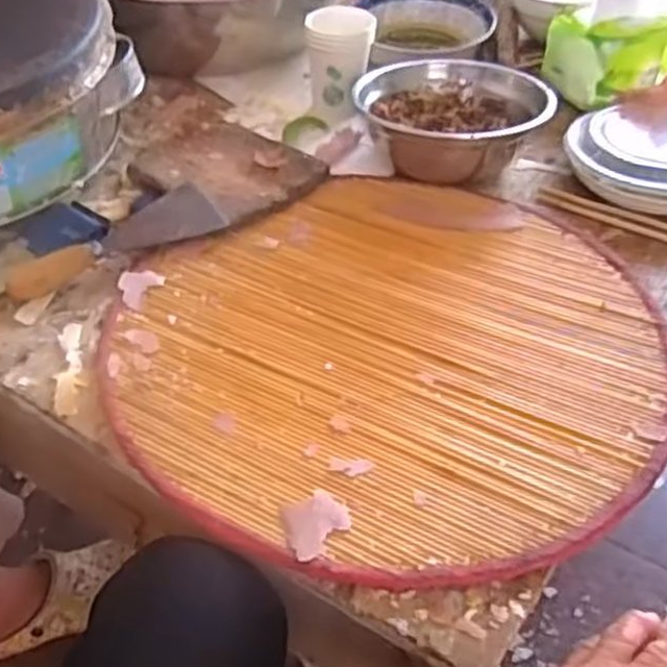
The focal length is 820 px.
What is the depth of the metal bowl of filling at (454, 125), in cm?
80.4
